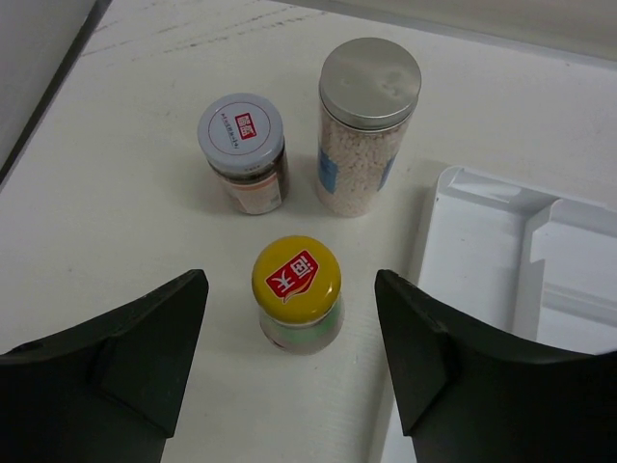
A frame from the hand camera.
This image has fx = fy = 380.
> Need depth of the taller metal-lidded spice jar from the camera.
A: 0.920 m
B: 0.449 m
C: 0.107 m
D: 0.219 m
D: 0.219 m
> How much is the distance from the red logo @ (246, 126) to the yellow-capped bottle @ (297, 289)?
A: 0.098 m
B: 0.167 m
B: 0.167 m
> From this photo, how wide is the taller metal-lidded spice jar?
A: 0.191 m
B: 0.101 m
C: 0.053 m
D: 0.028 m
C: 0.053 m
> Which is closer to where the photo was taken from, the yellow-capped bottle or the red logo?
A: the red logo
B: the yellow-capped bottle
B: the yellow-capped bottle
